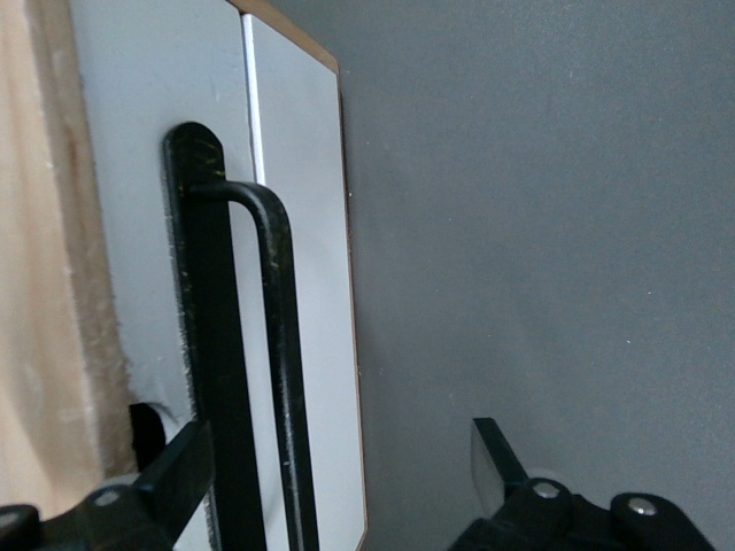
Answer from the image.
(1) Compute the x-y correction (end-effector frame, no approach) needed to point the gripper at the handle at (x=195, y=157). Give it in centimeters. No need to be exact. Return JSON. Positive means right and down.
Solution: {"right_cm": -5, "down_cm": -11}
